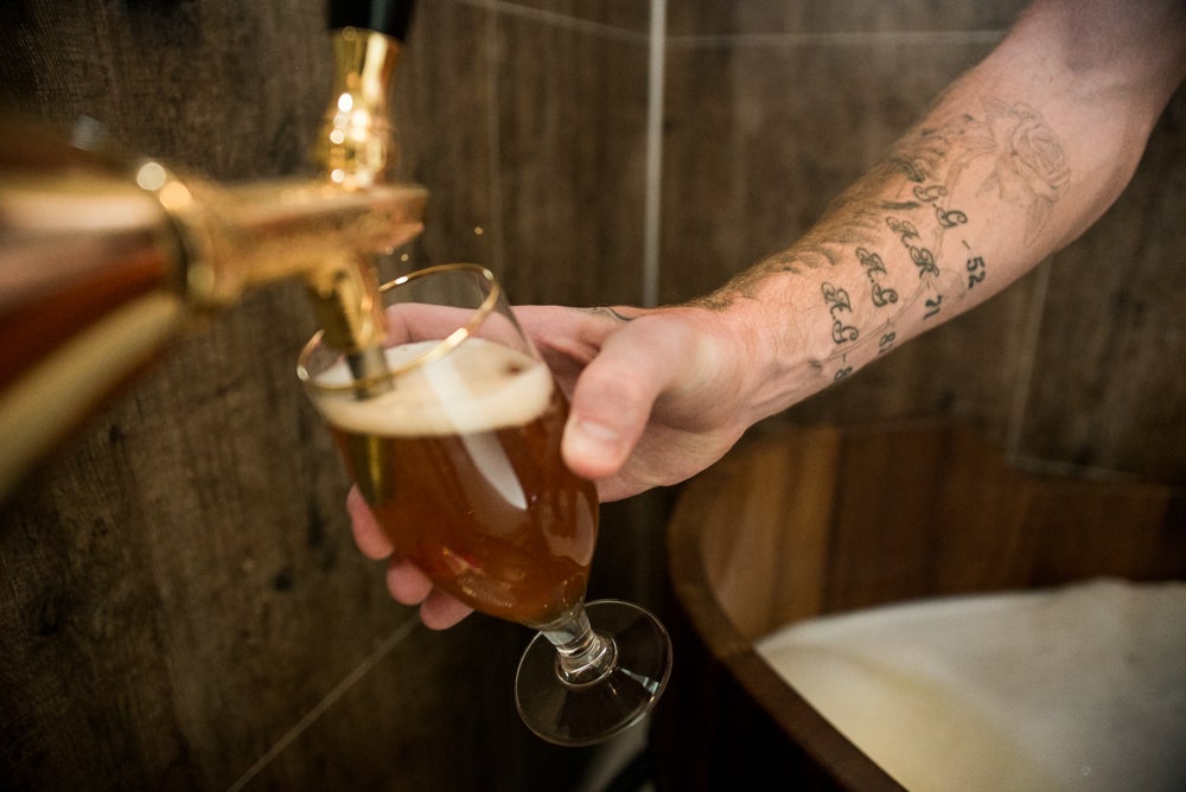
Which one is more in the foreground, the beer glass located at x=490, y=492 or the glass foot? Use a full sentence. Out of the beer glass located at x=490, y=492 and the glass foot, closest to the camera is the beer glass.
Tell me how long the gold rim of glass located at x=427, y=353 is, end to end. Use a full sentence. The actual length of the gold rim of glass located at x=427, y=353 is close to 2.5 inches.
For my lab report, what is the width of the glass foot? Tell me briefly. The breadth of the glass foot is about 2.7 inches.
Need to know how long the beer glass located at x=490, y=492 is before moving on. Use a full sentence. Lengthwise, the beer glass located at x=490, y=492 comes in at around 6.6 inches.
